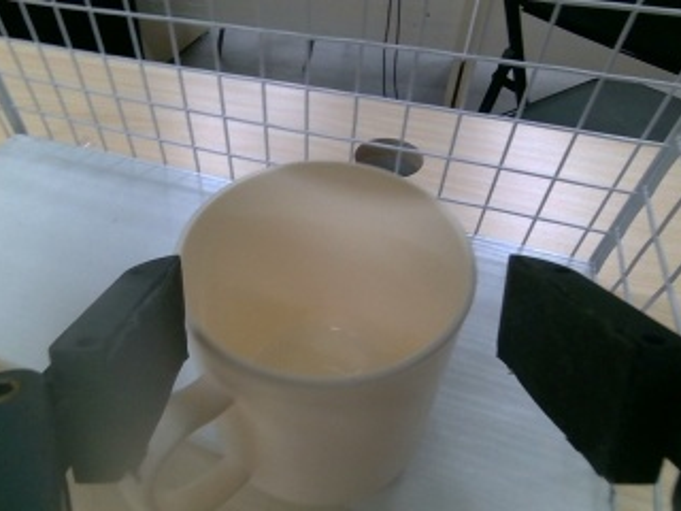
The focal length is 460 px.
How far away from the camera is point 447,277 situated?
0.14 meters

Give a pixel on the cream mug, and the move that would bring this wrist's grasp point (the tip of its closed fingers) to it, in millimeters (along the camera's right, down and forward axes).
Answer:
[328, 341], offset (-4, 28, 83)

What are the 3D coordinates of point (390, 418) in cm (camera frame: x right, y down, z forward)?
(1.1, 3.7, 10.5)

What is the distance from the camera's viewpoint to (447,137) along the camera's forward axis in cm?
35.7

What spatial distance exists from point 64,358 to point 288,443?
0.06m

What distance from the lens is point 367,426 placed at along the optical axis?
0.344 ft

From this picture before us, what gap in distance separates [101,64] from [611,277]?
0.46m

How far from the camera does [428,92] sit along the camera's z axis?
1741 mm

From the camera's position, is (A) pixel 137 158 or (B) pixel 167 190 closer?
(B) pixel 167 190

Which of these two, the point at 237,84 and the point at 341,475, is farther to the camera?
the point at 237,84

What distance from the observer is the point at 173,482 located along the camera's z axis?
0.585ft

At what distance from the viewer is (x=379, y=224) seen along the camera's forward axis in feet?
0.55

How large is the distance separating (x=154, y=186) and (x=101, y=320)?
0.24 meters

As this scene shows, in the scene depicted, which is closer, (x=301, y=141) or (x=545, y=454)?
(x=545, y=454)

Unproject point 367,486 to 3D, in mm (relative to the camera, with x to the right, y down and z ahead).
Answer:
(9, 77, 154)

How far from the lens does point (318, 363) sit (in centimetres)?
19.4

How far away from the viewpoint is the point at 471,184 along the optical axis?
0.32 meters

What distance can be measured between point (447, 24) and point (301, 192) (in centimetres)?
182.3
